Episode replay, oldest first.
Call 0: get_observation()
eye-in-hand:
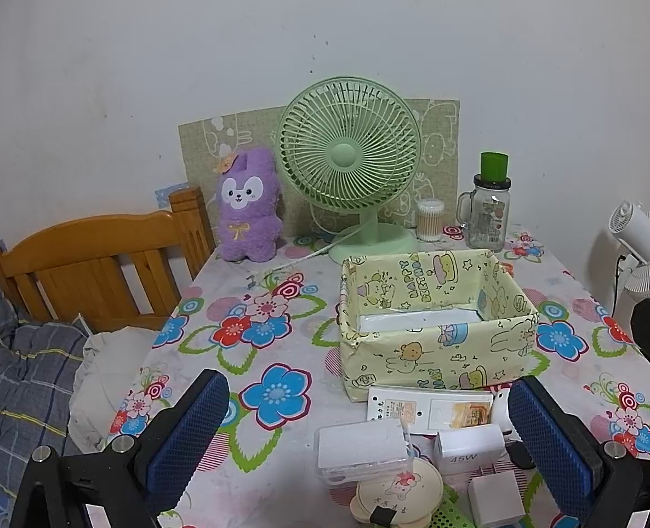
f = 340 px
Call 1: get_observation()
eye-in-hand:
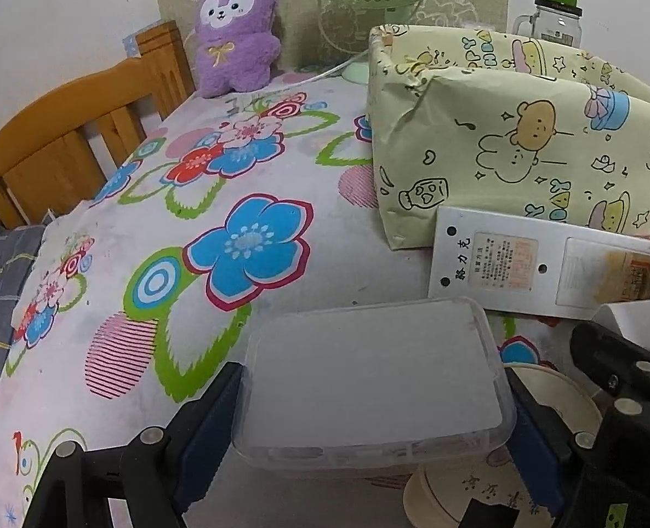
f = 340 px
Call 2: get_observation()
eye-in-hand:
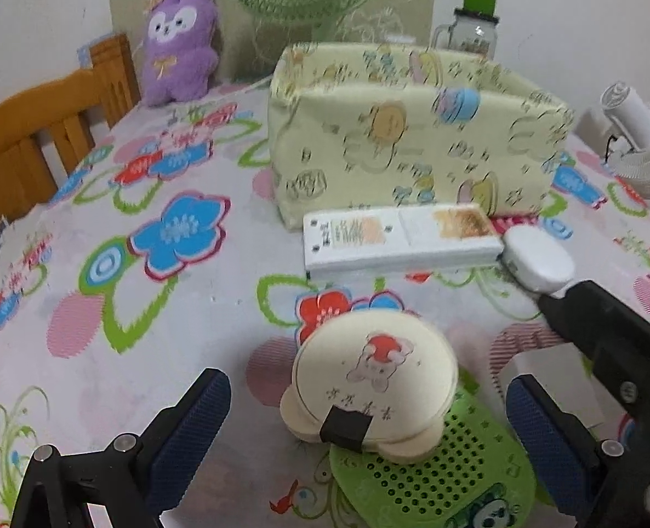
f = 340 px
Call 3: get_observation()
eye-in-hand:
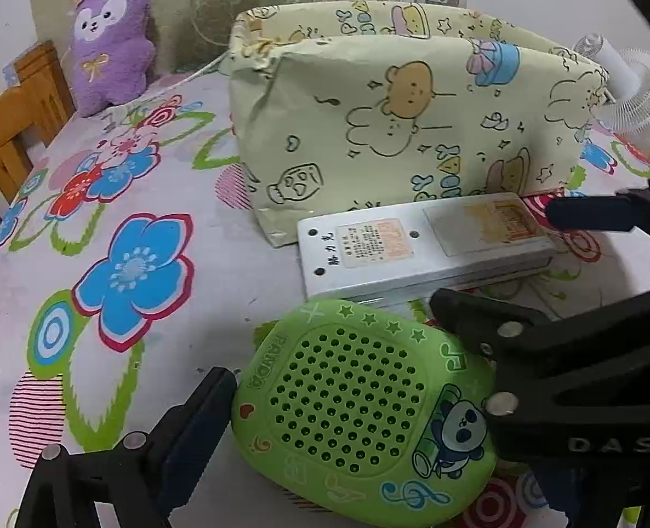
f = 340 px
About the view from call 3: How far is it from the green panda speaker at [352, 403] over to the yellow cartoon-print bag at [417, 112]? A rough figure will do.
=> 109 millimeters
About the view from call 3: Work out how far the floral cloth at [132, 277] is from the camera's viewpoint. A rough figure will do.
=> 166 millimeters
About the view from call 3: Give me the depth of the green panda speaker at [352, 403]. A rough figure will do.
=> 103 millimeters
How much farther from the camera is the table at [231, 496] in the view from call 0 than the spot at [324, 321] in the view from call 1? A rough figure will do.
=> 135 millimeters
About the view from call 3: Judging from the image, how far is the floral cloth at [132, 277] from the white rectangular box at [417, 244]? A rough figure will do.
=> 150 millimeters
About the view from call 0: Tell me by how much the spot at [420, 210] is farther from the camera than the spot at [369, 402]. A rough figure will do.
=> 338 millimeters
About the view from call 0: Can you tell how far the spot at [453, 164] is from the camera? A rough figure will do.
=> 664 millimeters
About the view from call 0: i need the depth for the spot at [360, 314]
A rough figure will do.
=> 452 millimeters
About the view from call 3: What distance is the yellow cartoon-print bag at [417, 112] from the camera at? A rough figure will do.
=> 119 millimeters
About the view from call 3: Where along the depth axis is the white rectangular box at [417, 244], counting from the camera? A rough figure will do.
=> 141 millimeters
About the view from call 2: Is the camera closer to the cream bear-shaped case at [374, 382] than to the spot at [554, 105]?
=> yes
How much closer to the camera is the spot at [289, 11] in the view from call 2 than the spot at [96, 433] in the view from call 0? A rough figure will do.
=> 91 millimeters
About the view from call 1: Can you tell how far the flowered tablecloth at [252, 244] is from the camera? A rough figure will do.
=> 203 millimeters
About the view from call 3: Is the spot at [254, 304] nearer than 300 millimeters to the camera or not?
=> yes
